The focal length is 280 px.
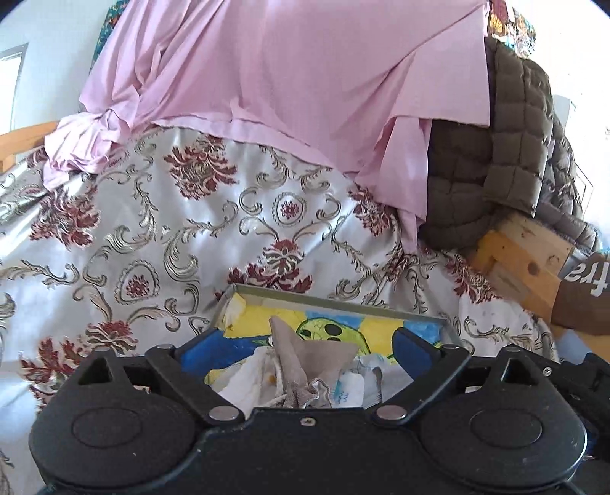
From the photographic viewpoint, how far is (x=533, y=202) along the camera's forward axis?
453 millimetres

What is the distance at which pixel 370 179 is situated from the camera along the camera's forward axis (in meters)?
0.708

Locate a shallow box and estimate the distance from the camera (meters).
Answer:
(335, 305), 0.436 meters

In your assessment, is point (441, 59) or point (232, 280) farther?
point (441, 59)

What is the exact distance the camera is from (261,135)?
60.3 centimetres

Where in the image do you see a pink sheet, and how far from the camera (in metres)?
(290, 76), 0.745 metres

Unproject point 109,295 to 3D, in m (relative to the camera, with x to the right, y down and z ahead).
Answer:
(-0.279, 0.046, 0.327)

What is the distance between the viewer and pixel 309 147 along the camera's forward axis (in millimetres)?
676

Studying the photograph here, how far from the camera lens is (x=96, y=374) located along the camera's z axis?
0.070m

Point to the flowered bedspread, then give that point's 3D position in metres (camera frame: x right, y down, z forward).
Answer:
[160,236], at (-0.232, -0.041, 0.401)

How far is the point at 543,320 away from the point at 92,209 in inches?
33.07

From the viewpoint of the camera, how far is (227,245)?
43.8 cm

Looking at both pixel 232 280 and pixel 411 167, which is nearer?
pixel 232 280

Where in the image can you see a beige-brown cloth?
(305, 362)

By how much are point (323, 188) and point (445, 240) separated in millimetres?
333

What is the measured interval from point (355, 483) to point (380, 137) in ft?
2.609

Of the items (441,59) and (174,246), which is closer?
(174,246)

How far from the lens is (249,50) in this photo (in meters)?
0.674

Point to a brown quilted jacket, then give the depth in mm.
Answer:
[496, 160], 525 mm

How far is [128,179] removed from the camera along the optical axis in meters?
0.432

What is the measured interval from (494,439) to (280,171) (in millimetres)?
584

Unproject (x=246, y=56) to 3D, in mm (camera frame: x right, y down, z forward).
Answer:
(-190, -625, 681)
